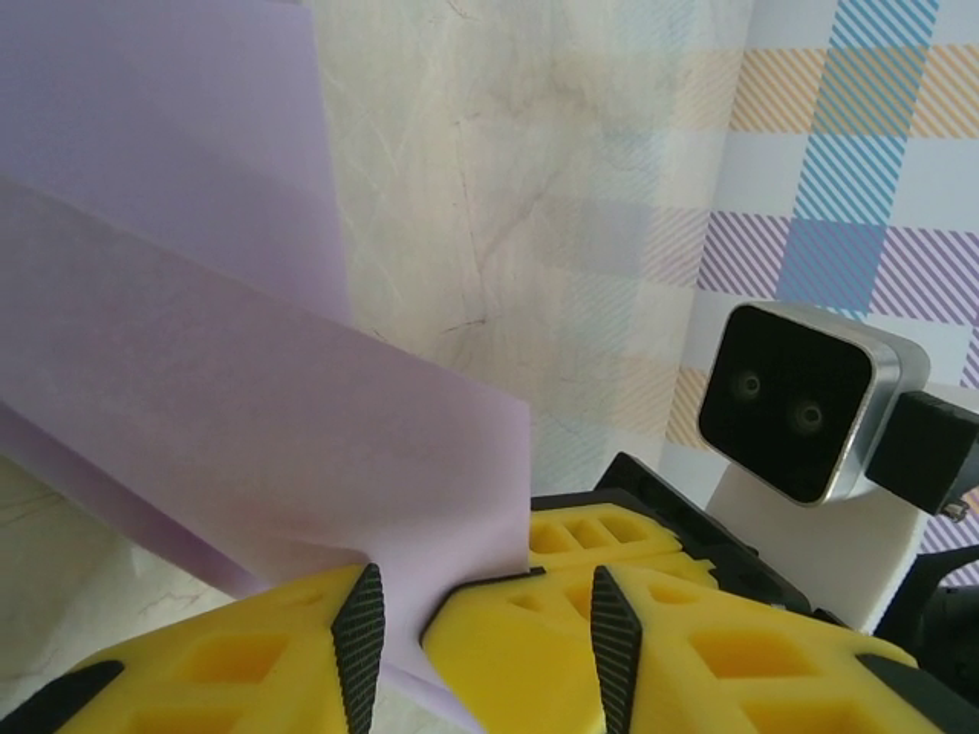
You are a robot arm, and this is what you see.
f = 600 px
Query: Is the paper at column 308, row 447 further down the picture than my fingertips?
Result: No.
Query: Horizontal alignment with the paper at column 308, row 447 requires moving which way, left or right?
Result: The lateral correction needed for the paper at column 308, row 447 is to the left.
